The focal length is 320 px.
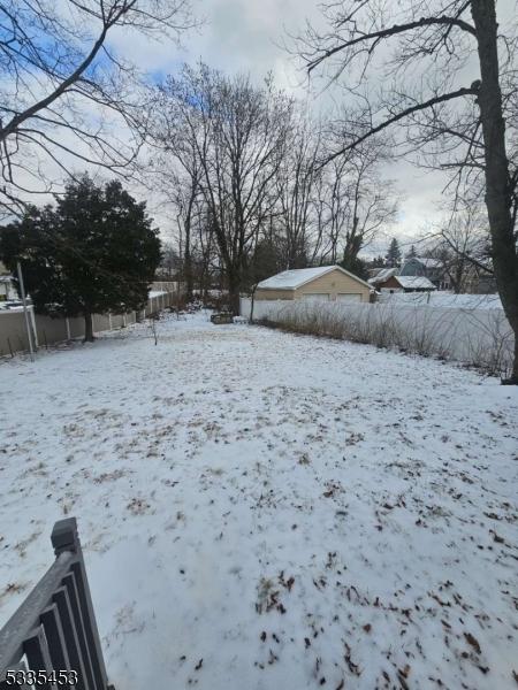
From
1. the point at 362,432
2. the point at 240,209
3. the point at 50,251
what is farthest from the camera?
the point at 240,209

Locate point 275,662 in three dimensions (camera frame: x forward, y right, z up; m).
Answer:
(1.67, 0.09, -1.67)

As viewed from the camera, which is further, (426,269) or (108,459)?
(426,269)

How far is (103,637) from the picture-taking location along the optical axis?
5.84ft

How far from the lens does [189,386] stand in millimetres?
6121

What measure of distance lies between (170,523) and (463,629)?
2055 millimetres

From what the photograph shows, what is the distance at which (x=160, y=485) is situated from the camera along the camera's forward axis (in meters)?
3.10

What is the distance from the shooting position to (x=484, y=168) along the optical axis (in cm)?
442

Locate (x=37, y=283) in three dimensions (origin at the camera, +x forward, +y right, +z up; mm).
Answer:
(10039, -7013, 1949)

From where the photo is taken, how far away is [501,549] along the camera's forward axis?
91.4 inches

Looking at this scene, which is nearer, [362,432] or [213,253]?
[362,432]

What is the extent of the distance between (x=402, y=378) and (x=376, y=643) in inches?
216

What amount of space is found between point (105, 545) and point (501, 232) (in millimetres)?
5919

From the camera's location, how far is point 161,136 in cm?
600

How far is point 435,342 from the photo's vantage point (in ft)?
29.7

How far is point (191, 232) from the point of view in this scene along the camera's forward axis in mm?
28828

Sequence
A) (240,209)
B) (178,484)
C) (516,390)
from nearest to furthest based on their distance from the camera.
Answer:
(178,484) < (516,390) < (240,209)

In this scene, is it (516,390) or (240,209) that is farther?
(240,209)

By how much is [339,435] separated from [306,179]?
165 inches

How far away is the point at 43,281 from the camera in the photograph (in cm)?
1005

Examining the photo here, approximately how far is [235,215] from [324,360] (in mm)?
15724

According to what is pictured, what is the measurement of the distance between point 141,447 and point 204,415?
3.67 feet

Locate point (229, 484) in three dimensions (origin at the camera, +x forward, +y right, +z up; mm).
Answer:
(3109, -288, -1371)
